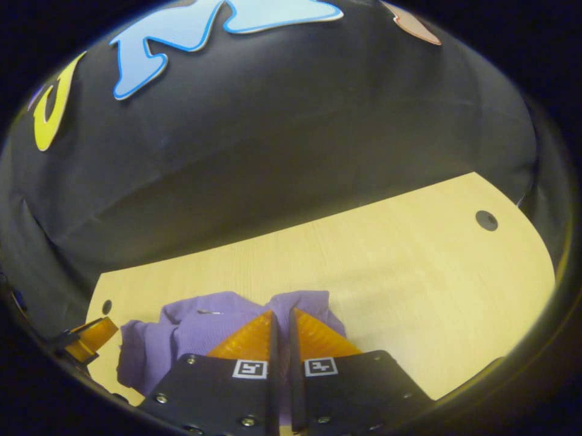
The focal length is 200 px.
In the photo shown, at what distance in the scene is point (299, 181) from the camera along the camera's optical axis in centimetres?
30.1

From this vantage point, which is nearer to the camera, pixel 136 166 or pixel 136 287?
pixel 136 166

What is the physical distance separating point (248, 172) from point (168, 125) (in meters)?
0.139

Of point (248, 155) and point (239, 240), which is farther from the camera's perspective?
point (239, 240)

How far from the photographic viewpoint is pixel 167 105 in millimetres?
162

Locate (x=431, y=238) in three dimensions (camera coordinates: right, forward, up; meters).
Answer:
(0.216, 0.239, -0.034)

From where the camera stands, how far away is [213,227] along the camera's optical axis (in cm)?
33.4

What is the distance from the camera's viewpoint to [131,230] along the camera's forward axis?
0.295 m

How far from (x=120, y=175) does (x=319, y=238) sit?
0.345 metres

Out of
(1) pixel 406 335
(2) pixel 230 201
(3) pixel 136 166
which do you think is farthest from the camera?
(2) pixel 230 201

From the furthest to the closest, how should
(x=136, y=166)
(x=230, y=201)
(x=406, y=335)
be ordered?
(x=230, y=201), (x=136, y=166), (x=406, y=335)

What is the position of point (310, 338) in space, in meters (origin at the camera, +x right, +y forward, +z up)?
(0.012, 0.091, -0.079)

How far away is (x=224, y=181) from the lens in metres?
0.272

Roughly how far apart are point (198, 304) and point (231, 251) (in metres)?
0.126

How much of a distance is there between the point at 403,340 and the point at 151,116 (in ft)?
1.392

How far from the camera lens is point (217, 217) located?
32.1 cm

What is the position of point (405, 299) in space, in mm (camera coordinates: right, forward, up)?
(141, 187, -110)

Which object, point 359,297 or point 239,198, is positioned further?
point 239,198

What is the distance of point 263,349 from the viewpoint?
79 mm

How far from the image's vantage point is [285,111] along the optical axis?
0.689ft

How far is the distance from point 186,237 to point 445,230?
0.465 meters

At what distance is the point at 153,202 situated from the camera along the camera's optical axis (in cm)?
26.4

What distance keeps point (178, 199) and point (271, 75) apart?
0.810 feet
